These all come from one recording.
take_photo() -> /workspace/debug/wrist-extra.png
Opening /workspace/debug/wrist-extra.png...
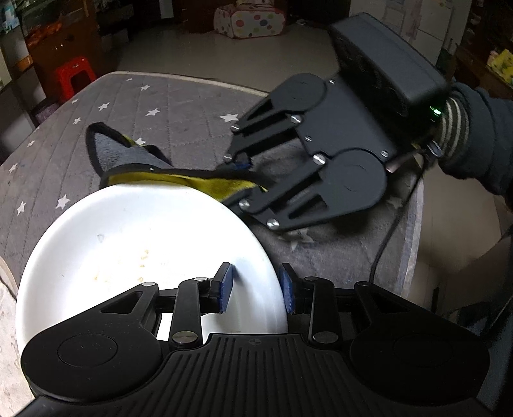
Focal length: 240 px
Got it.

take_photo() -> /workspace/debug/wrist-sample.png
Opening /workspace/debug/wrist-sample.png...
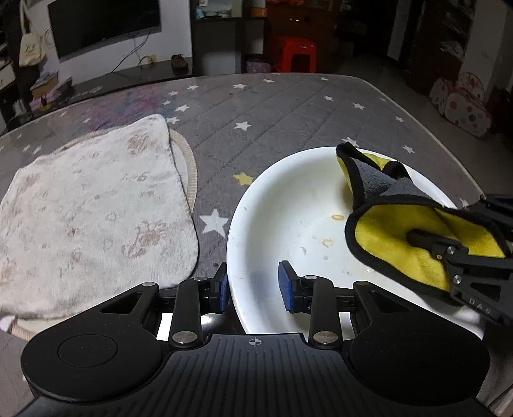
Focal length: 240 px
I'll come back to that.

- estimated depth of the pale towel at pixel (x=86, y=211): 8 inches
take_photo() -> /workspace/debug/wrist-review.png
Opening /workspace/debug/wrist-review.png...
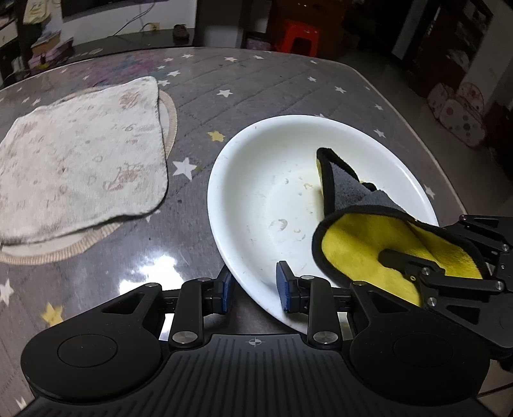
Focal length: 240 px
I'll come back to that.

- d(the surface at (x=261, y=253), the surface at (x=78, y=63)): 24 inches
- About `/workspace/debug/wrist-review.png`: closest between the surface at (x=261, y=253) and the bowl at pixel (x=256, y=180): the surface at (x=261, y=253)
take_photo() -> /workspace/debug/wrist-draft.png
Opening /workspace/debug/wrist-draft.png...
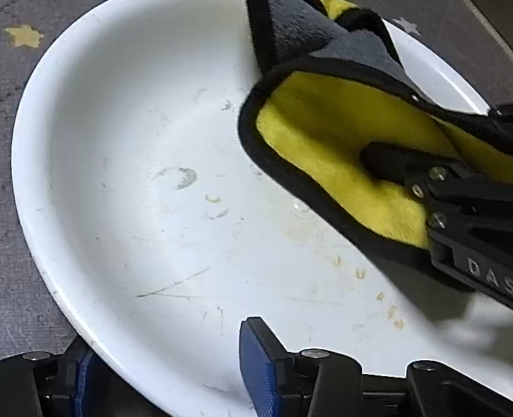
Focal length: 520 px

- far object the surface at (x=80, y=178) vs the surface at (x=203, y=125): the surface at (x=203, y=125)
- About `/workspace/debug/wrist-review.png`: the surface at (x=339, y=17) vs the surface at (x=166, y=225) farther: the surface at (x=339, y=17)
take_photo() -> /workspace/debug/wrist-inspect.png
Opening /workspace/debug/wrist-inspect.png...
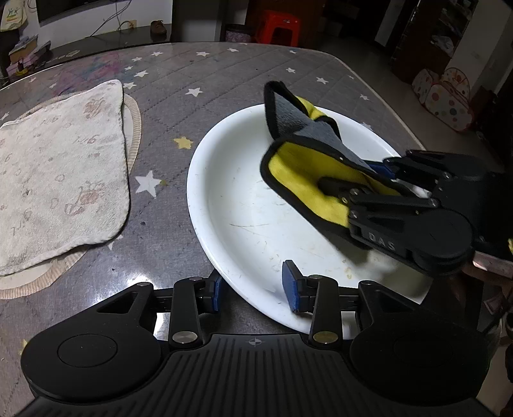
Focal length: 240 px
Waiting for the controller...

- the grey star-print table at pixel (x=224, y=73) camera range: 13 inches
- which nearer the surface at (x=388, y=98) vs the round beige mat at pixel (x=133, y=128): the round beige mat at pixel (x=133, y=128)
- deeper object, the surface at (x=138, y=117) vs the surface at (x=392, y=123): the surface at (x=392, y=123)
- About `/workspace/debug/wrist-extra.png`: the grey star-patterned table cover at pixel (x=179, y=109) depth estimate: 13 inches
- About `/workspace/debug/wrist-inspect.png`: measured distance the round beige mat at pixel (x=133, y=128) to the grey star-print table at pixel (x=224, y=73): 7 inches
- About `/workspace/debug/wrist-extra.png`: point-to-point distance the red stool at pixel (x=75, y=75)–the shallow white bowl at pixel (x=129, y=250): 81 inches
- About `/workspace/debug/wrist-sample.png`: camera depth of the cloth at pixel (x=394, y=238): 7 inches
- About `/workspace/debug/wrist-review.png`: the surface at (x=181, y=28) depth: 55 inches
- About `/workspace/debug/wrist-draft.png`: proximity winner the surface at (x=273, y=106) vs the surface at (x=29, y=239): the surface at (x=29, y=239)
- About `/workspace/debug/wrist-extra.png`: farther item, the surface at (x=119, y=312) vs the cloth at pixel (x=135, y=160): the cloth at pixel (x=135, y=160)
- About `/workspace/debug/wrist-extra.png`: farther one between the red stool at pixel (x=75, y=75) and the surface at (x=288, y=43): the surface at (x=288, y=43)
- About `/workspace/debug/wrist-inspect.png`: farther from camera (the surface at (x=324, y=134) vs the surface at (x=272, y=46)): the surface at (x=272, y=46)
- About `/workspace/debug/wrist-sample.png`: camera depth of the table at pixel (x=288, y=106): 14 inches
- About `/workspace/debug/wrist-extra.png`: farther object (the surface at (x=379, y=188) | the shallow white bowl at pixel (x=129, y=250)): the shallow white bowl at pixel (x=129, y=250)
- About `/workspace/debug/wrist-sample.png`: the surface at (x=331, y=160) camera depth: 9 inches
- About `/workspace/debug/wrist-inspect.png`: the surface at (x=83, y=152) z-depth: 8 inches
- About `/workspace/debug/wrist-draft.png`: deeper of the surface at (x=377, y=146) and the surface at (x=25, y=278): the surface at (x=377, y=146)
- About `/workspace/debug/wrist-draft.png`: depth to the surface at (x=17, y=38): 9 inches
